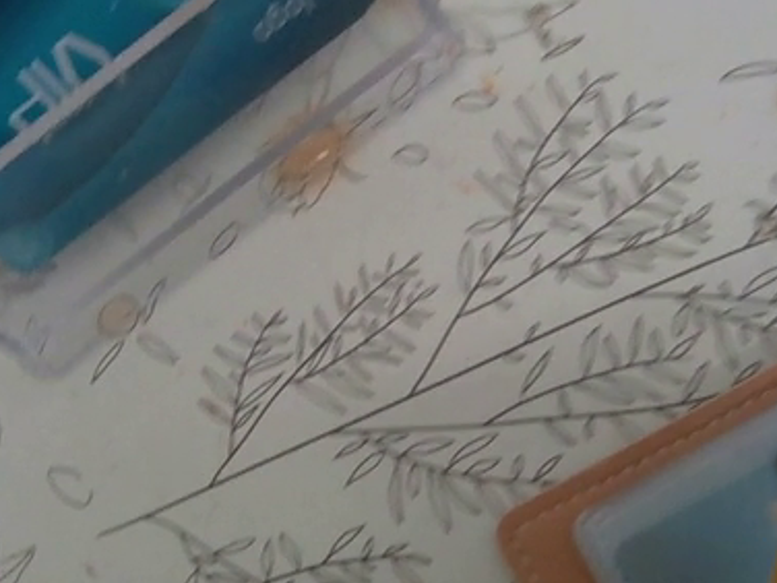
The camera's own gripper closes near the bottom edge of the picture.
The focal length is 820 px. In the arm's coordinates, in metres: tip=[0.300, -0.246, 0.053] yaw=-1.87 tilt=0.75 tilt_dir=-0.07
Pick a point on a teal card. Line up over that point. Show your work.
Teal card: pixel (60, 54)
Where the gripper would land: (438, 542)
Gap right in the picture ≈ -0.055 m
Gap up in the picture ≈ 0.080 m
Picture right, in the arm's axes = (cos(yaw), sin(yaw)) = (cos(-1.87), sin(-1.87)) = (-0.295, -0.956)
Picture up, in the arm's axes = (-sin(yaw), cos(yaw)) = (0.956, -0.295)
Move = gap right · picture right + gap up · picture up = -0.055 · (-0.295, -0.956) + 0.080 · (0.956, -0.295) = (0.093, 0.029) m
Goal = tip + move = (0.300, -0.246) + (0.093, 0.029) = (0.393, -0.217) m
Length of the move = √(0.093² + 0.029²) = 0.097 m
Lined up to begin with (within 0.02 m)? 0.097 ≥ 0.02, so no
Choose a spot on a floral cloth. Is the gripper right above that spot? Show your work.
Floral cloth: pixel (577, 178)
Where the gripper would land: (438, 542)
Gap right in the picture ≈ 0.028 m
Gap up in the picture ≈ 0.062 m
Picture right, in the arm's axes = (cos(yaw), sin(yaw)) = (cos(-1.87), sin(-1.87)) = (-0.295, -0.956)
Picture up, in the arm's axes = (-sin(yaw), cos(yaw)) = (0.956, -0.295)
Move = gap right · picture right + gap up · picture up = 0.028 · (-0.295, -0.956) + 0.062 · (0.956, -0.295) = (0.051, -0.045) m
Goal = tip + move = (0.300, -0.246) + (0.051, -0.045) = (0.351, -0.291) m
Length of the move = √(0.051² + (-0.045)²) = 0.068 m
Lined up (within 0.02 m)? 0.068 ≥ 0.02, so no
